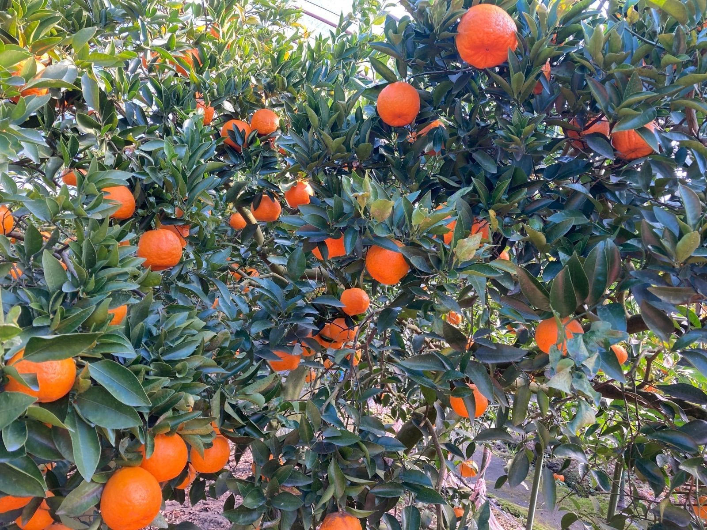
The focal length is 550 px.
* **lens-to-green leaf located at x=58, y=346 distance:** 623 mm
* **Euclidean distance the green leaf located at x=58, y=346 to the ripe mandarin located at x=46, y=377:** 52 mm
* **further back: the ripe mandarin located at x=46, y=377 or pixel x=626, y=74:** pixel x=626, y=74
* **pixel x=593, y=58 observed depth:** 965 mm
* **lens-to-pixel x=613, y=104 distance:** 937 mm
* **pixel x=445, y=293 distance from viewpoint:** 939 mm
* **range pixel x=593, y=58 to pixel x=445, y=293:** 487 mm
